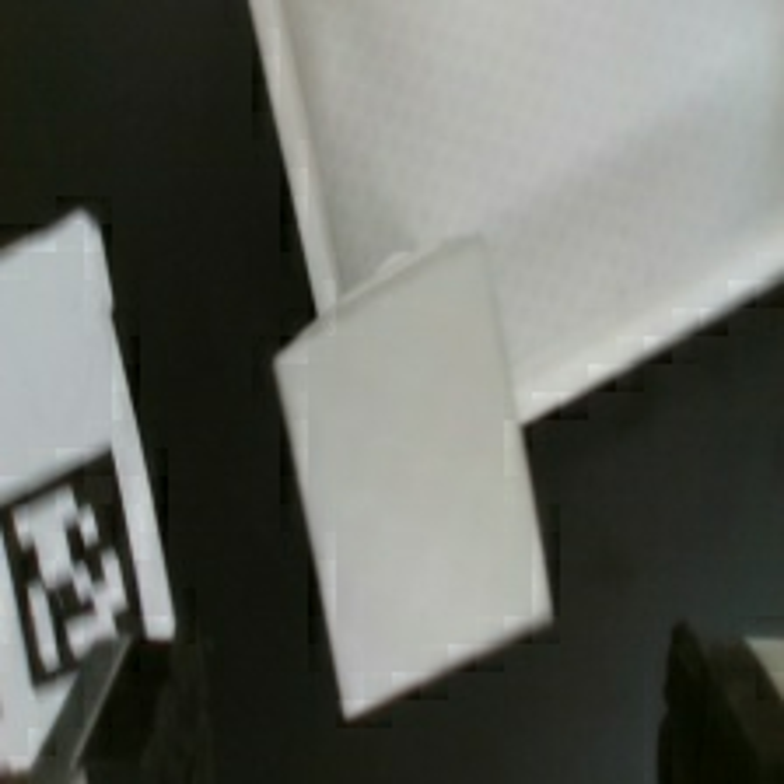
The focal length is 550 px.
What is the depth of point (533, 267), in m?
0.201
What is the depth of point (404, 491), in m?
0.077
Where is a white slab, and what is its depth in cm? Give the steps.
Pixel: (414, 474)
Edge pixels: (303, 498), (522, 454)
Size in pixels = √((522 − 303)² + (498 − 454)²) = 223 px
True size ≈ 3.1 cm
Depth = focal length × true size ÷ size in pixels = 550 × 3.1 ÷ 223 = 7.6 cm
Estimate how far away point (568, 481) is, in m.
0.209
